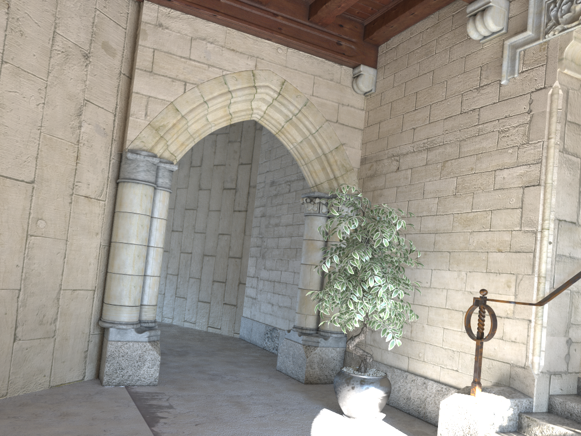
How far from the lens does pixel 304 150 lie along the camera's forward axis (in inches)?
185

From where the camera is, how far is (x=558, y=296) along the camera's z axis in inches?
117

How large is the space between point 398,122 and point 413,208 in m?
0.82

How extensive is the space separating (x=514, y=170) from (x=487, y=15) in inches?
41.6

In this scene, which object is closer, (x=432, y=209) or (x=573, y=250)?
(x=573, y=250)

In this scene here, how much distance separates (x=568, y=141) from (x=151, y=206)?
292 centimetres

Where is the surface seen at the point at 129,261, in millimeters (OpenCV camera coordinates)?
(-1202, 154, 3756)

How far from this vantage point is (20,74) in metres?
3.09

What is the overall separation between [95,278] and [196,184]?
409 centimetres

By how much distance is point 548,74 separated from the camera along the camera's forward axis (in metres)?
3.06

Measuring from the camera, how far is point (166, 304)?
779 cm

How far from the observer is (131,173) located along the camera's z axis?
3786 mm

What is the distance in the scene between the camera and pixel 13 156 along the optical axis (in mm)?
3081

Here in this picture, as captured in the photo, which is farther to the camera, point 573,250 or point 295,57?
point 295,57

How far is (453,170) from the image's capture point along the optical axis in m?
3.67

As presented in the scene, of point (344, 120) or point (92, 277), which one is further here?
point (344, 120)

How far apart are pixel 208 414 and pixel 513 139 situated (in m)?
2.64

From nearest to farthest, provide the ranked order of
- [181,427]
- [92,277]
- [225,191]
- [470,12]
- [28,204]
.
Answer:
[181,427], [28,204], [470,12], [92,277], [225,191]

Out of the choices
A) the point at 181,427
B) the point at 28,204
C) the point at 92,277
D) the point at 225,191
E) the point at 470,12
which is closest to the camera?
the point at 181,427

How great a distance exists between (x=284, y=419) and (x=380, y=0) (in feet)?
11.3

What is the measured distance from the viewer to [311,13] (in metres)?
4.34

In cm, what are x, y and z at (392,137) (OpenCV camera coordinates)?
(89, -90, 437)

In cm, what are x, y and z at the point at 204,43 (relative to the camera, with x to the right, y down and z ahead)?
(-70, -161, 410)
